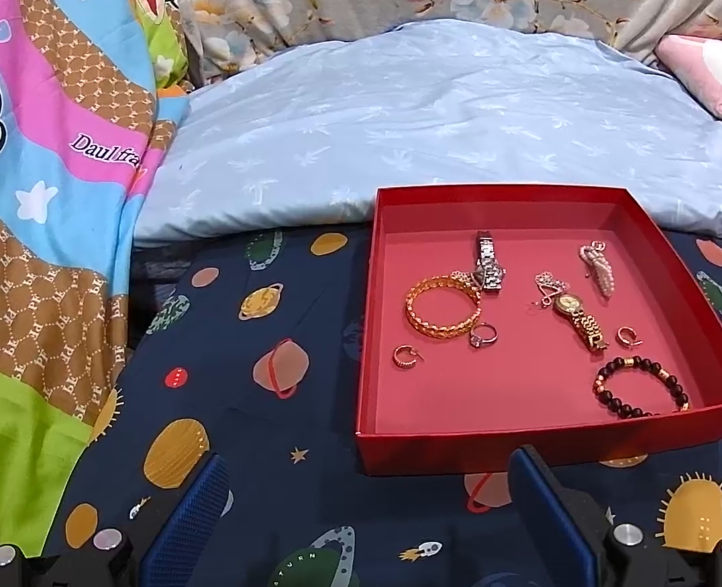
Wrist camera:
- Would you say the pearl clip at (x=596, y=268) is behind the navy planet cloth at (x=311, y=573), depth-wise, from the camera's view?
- Yes
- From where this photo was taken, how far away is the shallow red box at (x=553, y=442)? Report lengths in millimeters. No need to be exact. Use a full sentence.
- The shallow red box at (x=553, y=442) has a depth from the camera of 182 millimeters.
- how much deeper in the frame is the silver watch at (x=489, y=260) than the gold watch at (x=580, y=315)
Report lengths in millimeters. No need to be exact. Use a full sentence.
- How much farther the silver watch at (x=489, y=260) is than the gold watch at (x=580, y=315) from the camera: 53 millimeters.
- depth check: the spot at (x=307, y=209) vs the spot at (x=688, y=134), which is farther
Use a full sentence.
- Of the two, the spot at (x=307, y=209) and the spot at (x=688, y=134), the farther is the spot at (x=688, y=134).
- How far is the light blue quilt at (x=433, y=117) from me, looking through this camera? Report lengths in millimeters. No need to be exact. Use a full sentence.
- From the lens, the light blue quilt at (x=433, y=117) is about 524 millimeters away.
